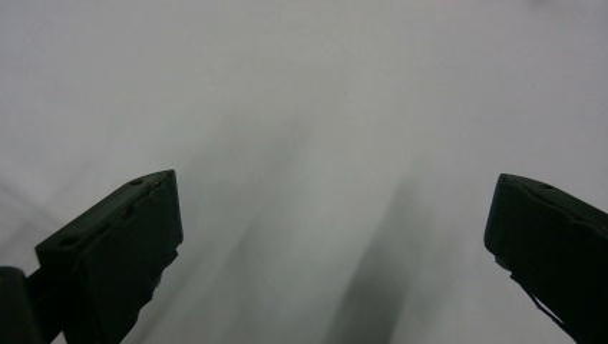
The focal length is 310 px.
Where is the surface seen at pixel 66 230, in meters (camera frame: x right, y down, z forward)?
(-0.046, 0.011, 0.060)

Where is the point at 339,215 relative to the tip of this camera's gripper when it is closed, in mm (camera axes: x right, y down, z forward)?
(5, 11, 20)

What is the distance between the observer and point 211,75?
0.157 metres

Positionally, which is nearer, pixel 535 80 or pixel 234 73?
pixel 234 73

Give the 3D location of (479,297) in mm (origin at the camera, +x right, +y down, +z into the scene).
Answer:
(71, 51, 126)

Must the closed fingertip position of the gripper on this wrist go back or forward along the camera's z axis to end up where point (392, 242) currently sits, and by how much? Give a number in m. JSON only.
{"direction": "forward", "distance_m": 0.018}

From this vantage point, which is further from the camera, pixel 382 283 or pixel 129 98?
pixel 129 98

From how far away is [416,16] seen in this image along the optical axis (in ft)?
0.636

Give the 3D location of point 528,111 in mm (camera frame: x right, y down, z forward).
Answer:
(124, -34, 171)

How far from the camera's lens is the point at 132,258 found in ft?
0.223

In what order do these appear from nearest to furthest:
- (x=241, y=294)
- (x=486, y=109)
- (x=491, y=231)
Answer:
(x=491, y=231)
(x=241, y=294)
(x=486, y=109)

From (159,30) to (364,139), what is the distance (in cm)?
12.3

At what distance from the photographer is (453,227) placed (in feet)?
0.451

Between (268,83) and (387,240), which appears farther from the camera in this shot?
(268,83)

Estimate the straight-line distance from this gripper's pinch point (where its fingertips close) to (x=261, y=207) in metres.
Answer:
0.034

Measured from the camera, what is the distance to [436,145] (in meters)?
0.155

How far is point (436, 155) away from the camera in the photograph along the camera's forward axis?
15.2 centimetres

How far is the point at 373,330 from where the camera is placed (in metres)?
0.116

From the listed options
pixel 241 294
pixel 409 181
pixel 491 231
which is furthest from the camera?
pixel 409 181

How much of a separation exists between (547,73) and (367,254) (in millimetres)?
162

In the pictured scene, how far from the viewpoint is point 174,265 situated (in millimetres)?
118

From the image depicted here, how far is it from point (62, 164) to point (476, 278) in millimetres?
180

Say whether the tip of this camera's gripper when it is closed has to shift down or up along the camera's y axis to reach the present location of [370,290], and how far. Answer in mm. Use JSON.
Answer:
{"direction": "down", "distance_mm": 39}

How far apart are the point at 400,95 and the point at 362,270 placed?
0.309 ft

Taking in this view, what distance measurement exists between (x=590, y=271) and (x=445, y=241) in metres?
0.074

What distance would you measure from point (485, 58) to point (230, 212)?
0.173 meters

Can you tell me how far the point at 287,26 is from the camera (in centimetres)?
17.8
